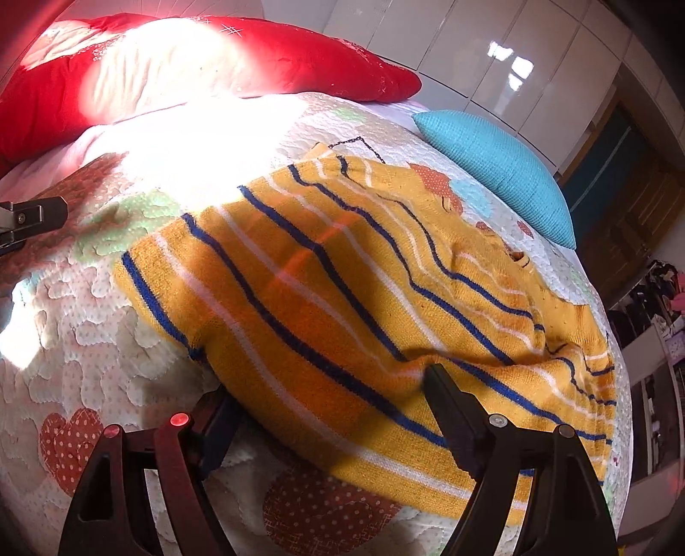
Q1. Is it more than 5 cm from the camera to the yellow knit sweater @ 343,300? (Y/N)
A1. Y

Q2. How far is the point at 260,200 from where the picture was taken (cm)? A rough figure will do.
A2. Approximately 14 cm.

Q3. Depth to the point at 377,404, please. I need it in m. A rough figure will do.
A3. The camera is 0.10 m from the point at 377,404.

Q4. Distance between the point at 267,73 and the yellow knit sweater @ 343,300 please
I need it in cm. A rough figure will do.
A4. 45 cm

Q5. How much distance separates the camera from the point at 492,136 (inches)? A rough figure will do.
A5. I'd estimate 15 in.

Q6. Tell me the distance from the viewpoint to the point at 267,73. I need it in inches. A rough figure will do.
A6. Maybe 13 in.

